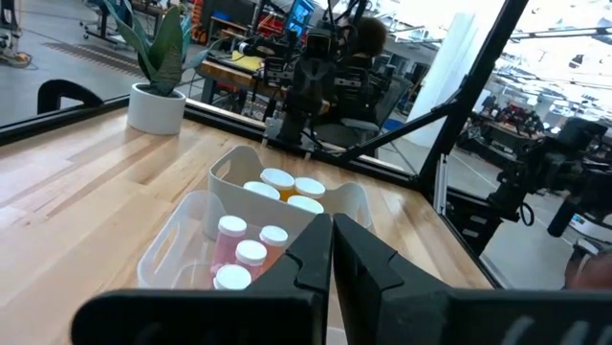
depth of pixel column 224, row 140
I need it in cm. ~68.1 cm
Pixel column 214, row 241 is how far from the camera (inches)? ~13.9 in
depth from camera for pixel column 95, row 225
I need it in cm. ~32.6 cm
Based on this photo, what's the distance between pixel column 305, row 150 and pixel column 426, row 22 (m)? ~4.626 m
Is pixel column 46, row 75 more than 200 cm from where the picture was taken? yes
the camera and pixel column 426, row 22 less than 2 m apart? no
